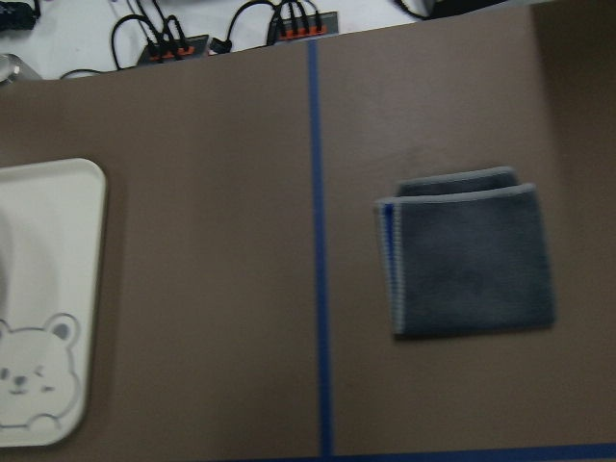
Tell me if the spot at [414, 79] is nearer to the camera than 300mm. No
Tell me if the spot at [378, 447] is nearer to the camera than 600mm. Yes
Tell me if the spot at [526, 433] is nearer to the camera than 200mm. No
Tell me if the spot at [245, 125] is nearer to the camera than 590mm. Yes
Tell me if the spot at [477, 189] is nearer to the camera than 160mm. No
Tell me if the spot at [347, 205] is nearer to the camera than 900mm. Yes
